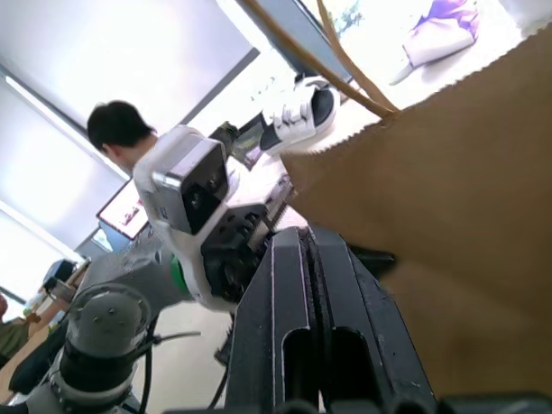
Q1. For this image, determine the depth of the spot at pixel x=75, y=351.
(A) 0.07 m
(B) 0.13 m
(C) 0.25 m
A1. C

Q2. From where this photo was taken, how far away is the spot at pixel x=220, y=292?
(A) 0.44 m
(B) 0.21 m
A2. B

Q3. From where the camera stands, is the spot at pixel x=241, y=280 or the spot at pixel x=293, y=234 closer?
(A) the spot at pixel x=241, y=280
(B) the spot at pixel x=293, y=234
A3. B

